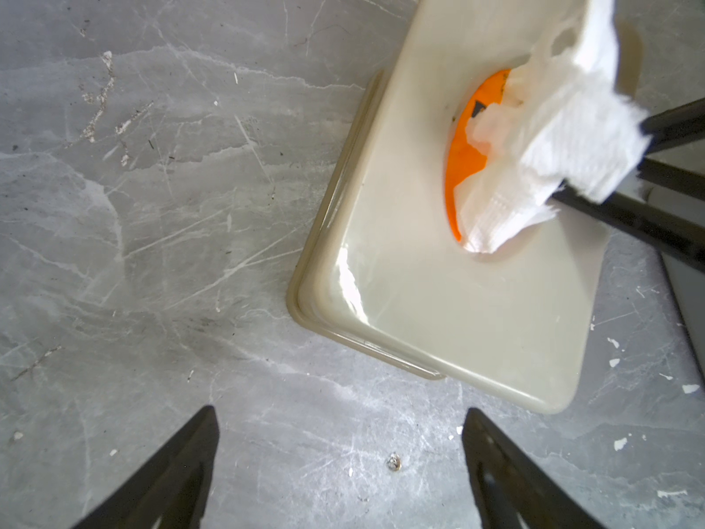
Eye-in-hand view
[INFO] farther item, pixel (235, 344) vs pixel (684, 73): pixel (684, 73)
[INFO] pixel (471, 318) z distance from camera (centimetres): 11.9
[INFO] depth to pixel (172, 391) (centimetres): 17.2
[INFO] pixel (235, 344) to pixel (291, 231) dist (centimetres): 7.7
[INFO] camera-to-pixel (340, 352) distance (centimetres): 19.6
[INFO] pixel (291, 231) depth from viewpoint (centimetres): 19.8
